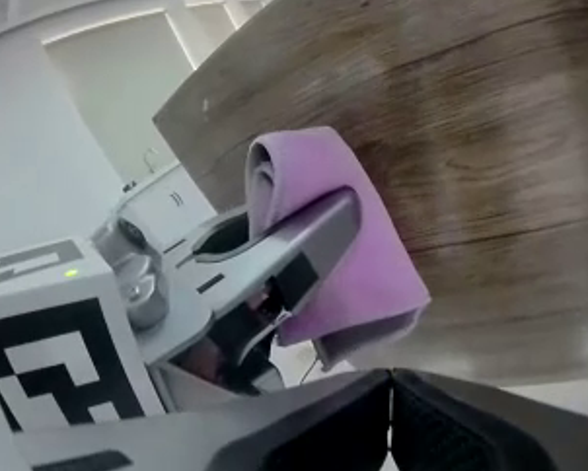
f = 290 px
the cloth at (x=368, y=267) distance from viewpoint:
17.4 centimetres
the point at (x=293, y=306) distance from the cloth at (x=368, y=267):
6.0 centimetres
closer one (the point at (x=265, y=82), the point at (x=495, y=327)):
the point at (x=265, y=82)
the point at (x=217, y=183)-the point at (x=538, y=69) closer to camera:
the point at (x=538, y=69)
